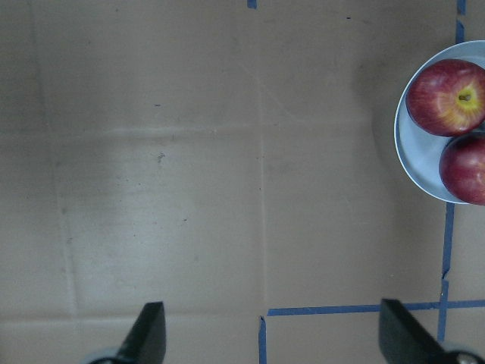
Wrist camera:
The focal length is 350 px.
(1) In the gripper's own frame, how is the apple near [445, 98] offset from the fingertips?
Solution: right by 0.185 metres; up by 0.123 metres; forward by 0.195 metres
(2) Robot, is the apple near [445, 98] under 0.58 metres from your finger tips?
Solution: yes
